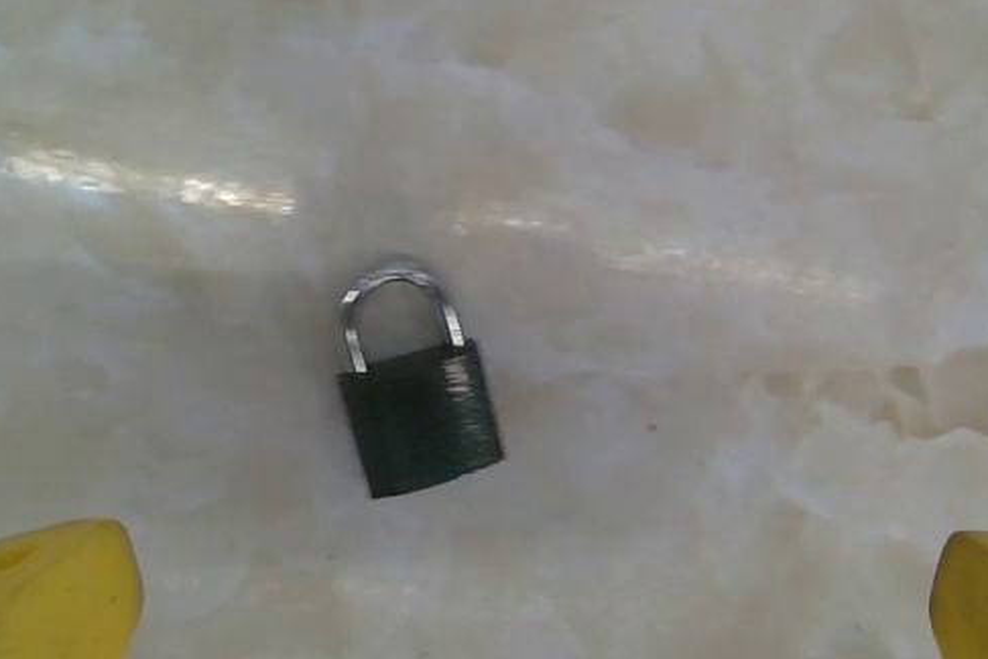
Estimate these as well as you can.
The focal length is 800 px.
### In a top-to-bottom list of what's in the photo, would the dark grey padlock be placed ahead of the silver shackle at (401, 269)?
no

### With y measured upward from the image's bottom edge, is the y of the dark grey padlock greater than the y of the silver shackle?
no

